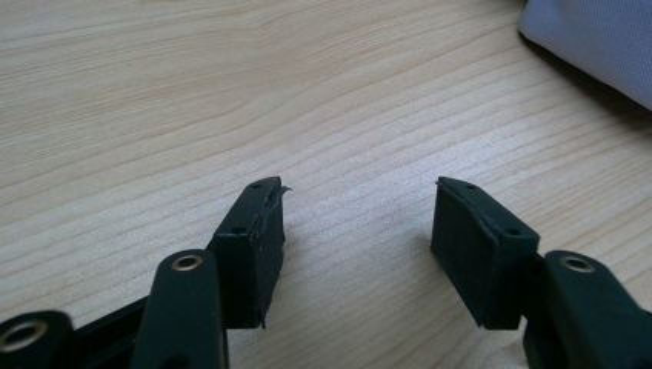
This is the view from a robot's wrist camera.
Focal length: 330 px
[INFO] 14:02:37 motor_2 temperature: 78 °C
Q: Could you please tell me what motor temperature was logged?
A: 78 °C
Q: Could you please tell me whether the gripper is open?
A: Yes, it's open.
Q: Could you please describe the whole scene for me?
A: Two black gripper fingers reach in from the bottom of the view, held apart with nothing between them. Below them is a light surface with a wood-grain pattern. Part of a greyish-blue, fabric-like object shows in the top right corner.
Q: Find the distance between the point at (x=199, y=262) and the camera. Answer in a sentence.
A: The point at (x=199, y=262) appears at a camera distance of 6.5 centimetres.
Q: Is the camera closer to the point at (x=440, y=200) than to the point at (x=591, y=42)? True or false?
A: True
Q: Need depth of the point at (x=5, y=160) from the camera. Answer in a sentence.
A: In camera coordinates, the point at (x=5, y=160) has a depth of 12.5 centimetres.
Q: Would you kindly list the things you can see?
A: I can see a pair of gripper fingers, a wood-grain surface and part of a fabric-like object in a corner.
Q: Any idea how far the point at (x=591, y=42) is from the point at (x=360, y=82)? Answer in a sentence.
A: The distance of the point at (x=591, y=42) from the point at (x=360, y=82) is about 9.4 centimetres.
